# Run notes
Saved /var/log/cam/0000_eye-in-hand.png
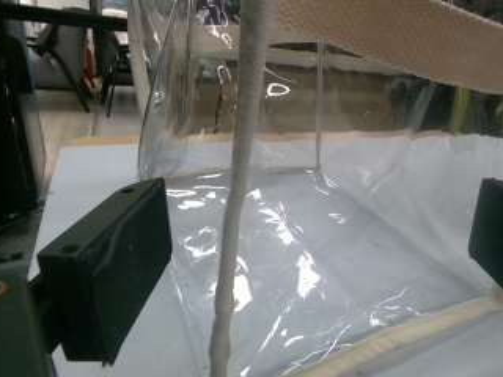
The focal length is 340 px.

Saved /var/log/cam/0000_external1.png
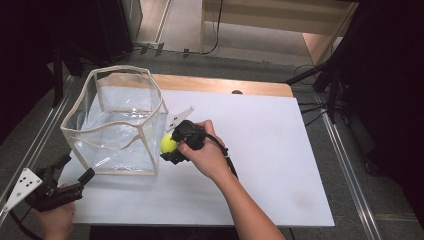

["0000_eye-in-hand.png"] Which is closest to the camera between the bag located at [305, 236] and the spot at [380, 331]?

the spot at [380, 331]

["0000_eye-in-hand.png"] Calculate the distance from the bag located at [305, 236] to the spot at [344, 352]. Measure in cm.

11.6 centimeters

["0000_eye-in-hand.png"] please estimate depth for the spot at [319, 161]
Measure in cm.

44.2 centimeters

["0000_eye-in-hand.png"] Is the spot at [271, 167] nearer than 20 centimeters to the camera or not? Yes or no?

no

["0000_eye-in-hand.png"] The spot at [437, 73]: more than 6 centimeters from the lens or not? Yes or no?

yes

